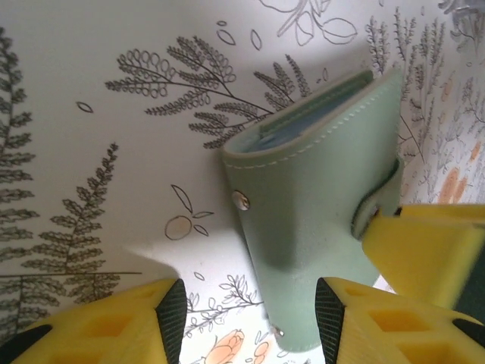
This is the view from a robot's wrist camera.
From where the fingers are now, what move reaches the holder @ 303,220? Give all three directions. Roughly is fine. The arm brings its fingertips to the holder @ 303,220 by translating the gripper 16 millimetres right, 21 millimetres up and 8 millimetres forward.
